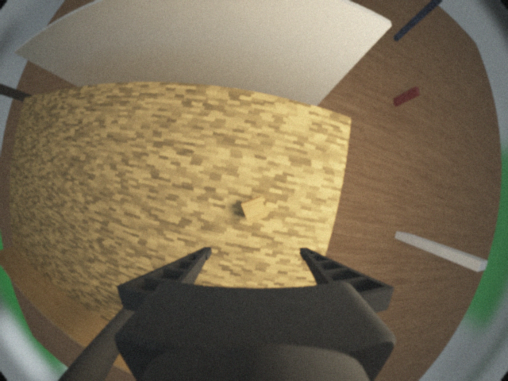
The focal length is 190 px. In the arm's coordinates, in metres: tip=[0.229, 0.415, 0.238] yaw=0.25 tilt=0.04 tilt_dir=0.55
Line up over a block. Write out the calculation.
Block: pixel (254, 209)
Going straight down, the gripper lands at: (251, 208)
Offset right in the picture ≈ 0.006 m
Offset up in the picture ≈ -0.001 m
Picture right, in the arm's axes = (cos(yaw), sin(yaw)) = (cos(0.25), sin(0.25)) = (0.969, 0.247)
Picture up, in the arm's axes = (-sin(yaw), cos(yaw)) = (-0.247, 0.969)
Move = offset right × picture right + offset up × picture up = 0.006 × (0.969, 0.247) + (-0.001) × (-0.247, 0.969) = (0.006, 0.001) m
Target = tip + move = (0.229, 0.415) + (0.006, 0.001) = (0.235, 0.416) m
Length of the move = √(0.006² + 0.001²) = 0.006 m
Already lined up (within 0.02 m)? 0.006 < 0.02, so yes
